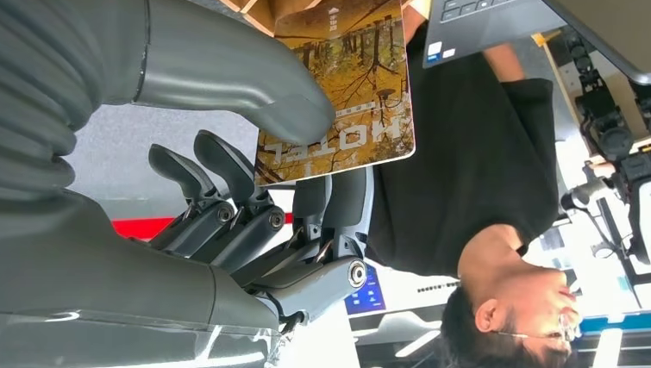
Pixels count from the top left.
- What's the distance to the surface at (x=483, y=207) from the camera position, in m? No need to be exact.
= 0.66
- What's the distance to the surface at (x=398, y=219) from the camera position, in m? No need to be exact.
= 0.70
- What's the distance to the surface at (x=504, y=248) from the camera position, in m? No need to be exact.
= 0.62
